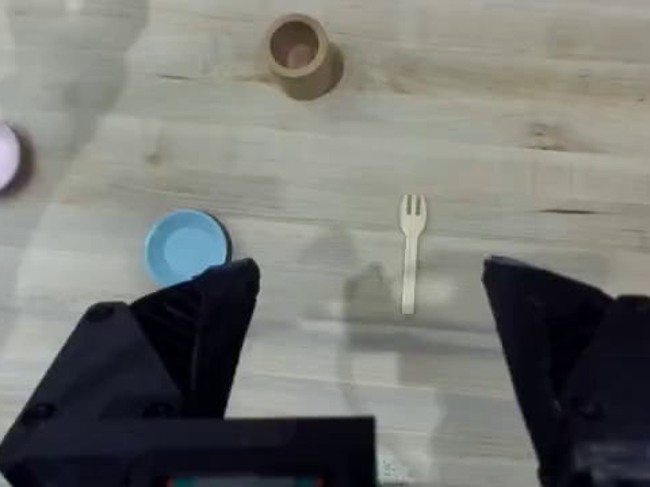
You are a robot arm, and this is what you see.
Query: the depth at the point at (252, 94), in inches?
Result: approximately 19.5 in
Query: I'd like the distance from the camera to the point at (318, 318). Measure in inches.
Result: approximately 18.7 in
Query: How far back from the lens is the point at (81, 134), in inches?
Result: approximately 20.2 in
Query: Would you say the point at (616, 284) sits under 8 in away from the camera? Return a boolean.
Result: false
Query: How far does the point at (429, 334) lie from the point of view of this shot, in inches?
Result: approximately 18.1 in
Query: The point at (429, 334) from the point at (81, 134), distance, in inches?
Result: approximately 15.6 in
